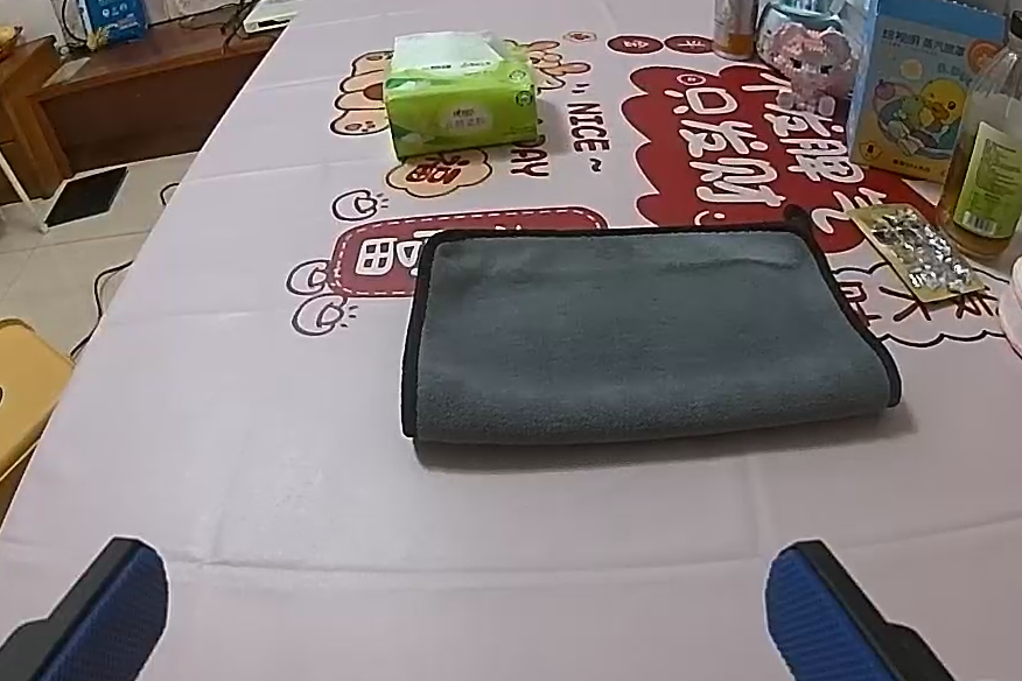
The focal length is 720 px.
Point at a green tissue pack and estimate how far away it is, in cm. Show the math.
Position in the image: (460, 111)
Opposite edges: (384, 100), (536, 80)
Span in the image = √((536 − 384)² + (100 − 80)²) = 153 px
Real span ≈ 13.6 cm
Depth = focal length × real span ÷ span in the image = 720 × 13.6 ÷ 153 = 64.0 cm
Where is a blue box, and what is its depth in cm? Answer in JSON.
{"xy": [924, 78], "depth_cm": 48.9}
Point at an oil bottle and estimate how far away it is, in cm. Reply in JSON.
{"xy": [996, 142], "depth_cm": 40.7}
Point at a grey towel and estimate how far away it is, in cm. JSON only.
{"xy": [643, 331], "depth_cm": 44.5}
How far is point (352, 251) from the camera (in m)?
0.560
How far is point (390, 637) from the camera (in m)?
0.339
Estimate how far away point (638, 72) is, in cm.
73.1
